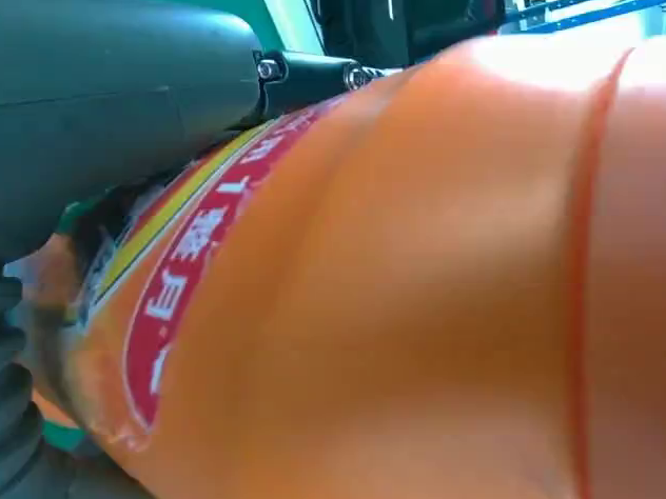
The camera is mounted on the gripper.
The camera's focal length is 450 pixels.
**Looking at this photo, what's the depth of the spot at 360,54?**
Depth: 78.8cm.

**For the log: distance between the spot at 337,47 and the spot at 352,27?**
About 4.7cm.

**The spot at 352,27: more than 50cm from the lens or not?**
Yes.

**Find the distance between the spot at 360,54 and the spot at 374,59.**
About 3.1cm, straight-line.

